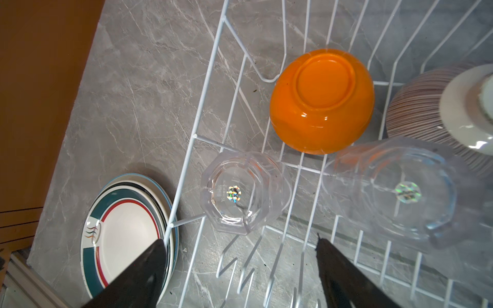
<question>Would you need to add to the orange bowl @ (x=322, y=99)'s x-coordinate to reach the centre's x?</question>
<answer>No</answer>
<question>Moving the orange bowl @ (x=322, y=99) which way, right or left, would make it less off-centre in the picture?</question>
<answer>Left</answer>
